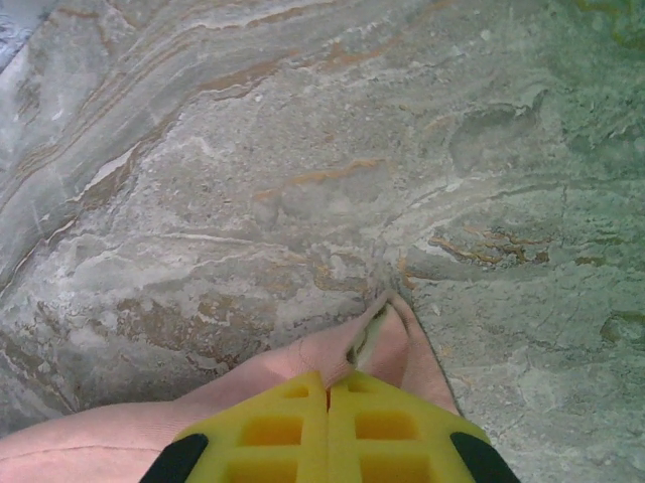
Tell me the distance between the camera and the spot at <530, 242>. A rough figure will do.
Maybe 14 centimeters.

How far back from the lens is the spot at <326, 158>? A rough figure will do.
Somewhere near 17 centimeters.

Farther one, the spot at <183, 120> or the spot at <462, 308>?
The spot at <183, 120>.

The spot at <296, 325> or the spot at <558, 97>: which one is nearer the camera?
The spot at <558, 97> is nearer.

